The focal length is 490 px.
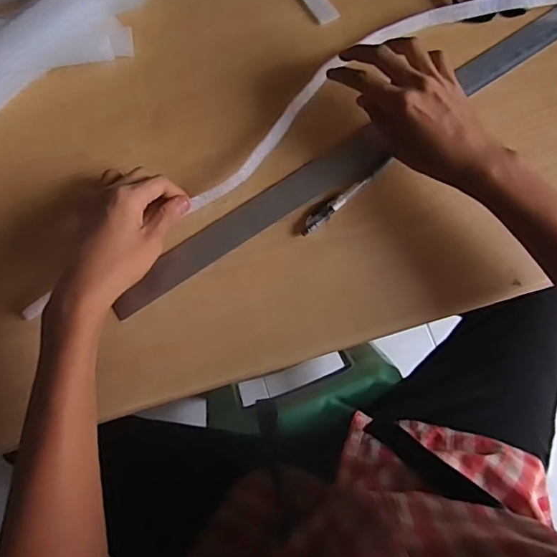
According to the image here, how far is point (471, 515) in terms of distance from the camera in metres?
0.397

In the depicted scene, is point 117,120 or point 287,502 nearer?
point 117,120

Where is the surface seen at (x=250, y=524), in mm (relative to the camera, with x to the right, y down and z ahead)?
(-27, 222, 496)

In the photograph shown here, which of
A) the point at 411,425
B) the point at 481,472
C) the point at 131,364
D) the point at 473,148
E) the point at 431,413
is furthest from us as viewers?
the point at 431,413

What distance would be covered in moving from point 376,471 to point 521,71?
0.406 meters

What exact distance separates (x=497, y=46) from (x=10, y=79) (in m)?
0.471

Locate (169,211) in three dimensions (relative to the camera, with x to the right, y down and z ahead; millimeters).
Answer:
(-93, -58, 408)

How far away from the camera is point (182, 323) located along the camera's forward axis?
0.439 m

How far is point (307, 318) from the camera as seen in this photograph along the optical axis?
437mm

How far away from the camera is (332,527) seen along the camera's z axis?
1.299ft

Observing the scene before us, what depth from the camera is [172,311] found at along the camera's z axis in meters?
0.438

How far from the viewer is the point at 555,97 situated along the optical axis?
450 millimetres

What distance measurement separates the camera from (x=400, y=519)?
37.5cm

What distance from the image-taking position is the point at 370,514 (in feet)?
1.254

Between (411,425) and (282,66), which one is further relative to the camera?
(411,425)

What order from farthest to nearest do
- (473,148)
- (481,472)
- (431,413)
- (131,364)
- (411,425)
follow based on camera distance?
(431,413) → (411,425) → (481,472) → (131,364) → (473,148)

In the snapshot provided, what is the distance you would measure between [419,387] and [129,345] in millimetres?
382

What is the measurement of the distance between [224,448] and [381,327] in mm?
299

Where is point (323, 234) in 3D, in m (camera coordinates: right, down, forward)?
(0.040, -0.042, 0.439)

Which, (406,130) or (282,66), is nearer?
(406,130)

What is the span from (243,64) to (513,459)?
0.462m

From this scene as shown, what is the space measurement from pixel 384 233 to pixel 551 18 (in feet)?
0.916

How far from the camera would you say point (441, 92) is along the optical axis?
37.5cm
